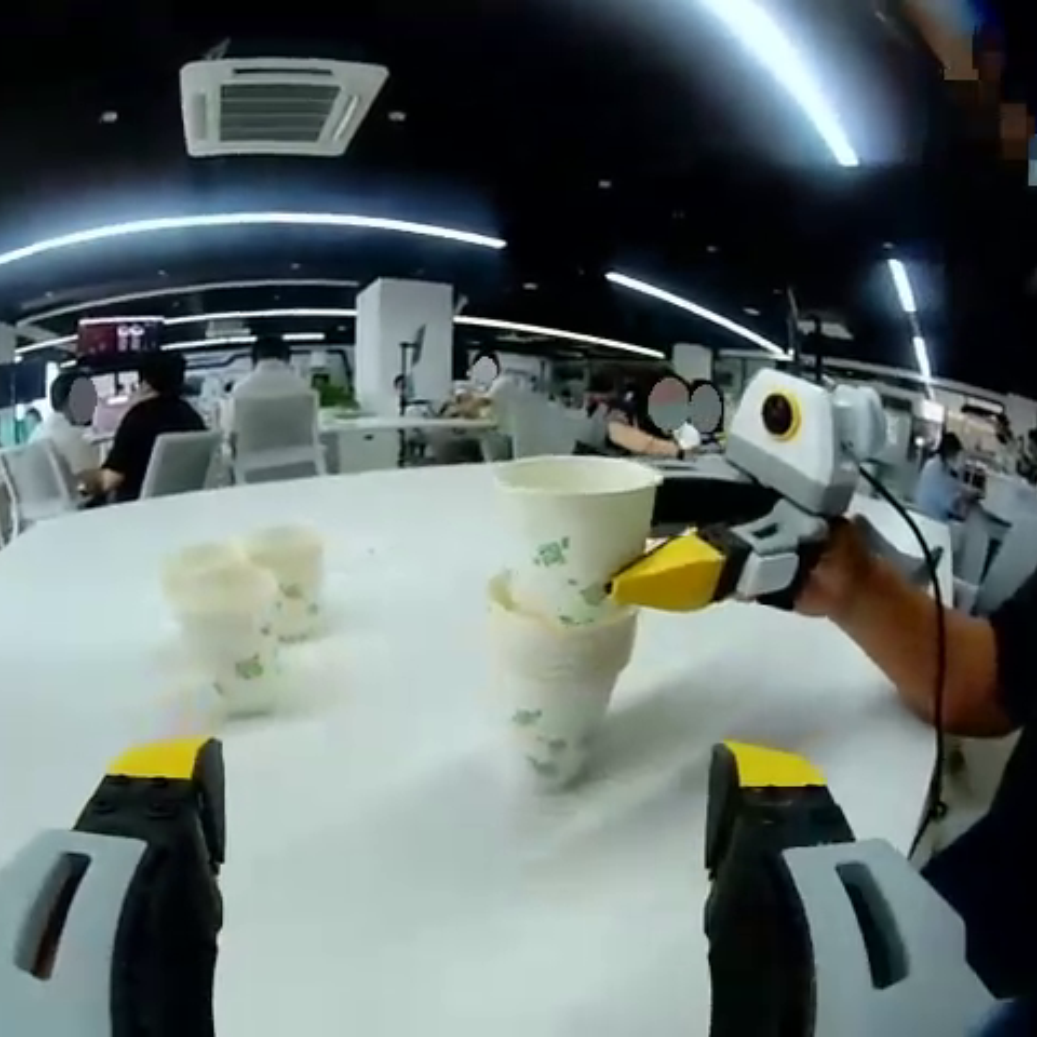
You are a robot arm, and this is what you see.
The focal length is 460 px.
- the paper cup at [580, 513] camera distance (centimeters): 16
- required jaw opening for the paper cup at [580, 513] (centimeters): 5
